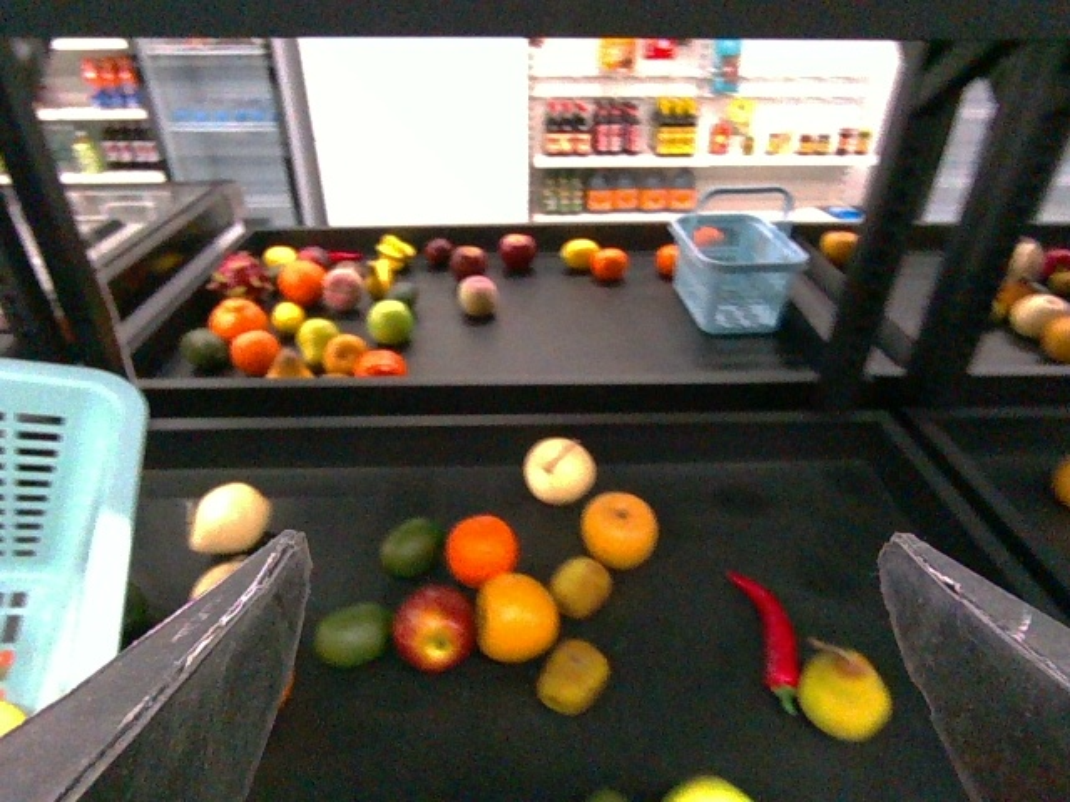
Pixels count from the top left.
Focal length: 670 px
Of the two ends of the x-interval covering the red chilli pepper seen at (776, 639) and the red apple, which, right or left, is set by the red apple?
left

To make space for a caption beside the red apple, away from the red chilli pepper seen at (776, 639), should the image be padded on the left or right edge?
left

